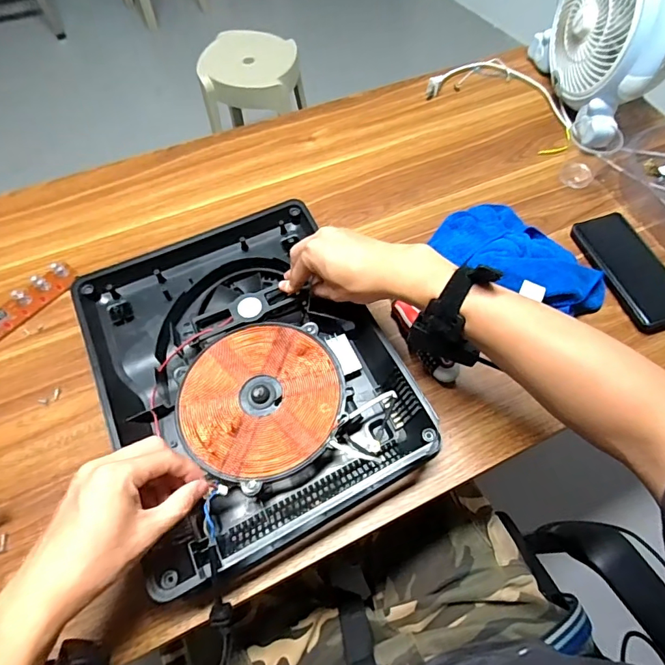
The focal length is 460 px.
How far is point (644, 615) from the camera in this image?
1.516 feet

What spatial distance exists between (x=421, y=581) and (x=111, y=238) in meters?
0.588

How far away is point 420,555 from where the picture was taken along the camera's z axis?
597 millimetres

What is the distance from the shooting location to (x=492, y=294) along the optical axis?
1.224 ft

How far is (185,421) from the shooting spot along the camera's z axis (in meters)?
0.451

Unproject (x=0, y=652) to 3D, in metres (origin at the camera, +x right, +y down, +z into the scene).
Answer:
(-0.197, 0.191, 0.308)

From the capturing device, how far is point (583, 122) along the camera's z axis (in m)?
0.660

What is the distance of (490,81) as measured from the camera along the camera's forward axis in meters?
0.764

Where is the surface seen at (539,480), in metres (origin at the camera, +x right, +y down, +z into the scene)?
(0.312, 0.221, 0.674)

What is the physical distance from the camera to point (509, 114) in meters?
0.731

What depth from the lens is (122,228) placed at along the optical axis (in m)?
0.642

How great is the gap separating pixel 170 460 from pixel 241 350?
0.439 ft

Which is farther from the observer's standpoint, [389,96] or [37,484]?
[389,96]

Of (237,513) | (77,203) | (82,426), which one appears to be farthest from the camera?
(77,203)

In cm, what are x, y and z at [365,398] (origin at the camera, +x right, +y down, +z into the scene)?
(3.7, 6.9, 49.3)

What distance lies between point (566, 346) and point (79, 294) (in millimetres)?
487

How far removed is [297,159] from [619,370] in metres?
0.539

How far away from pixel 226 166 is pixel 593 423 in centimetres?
57.9

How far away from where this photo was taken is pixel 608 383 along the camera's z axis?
0.312 meters

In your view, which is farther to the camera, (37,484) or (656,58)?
(656,58)

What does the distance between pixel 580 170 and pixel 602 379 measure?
471 millimetres

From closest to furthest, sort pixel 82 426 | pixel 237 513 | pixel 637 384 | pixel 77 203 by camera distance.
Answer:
pixel 637 384 → pixel 237 513 → pixel 82 426 → pixel 77 203
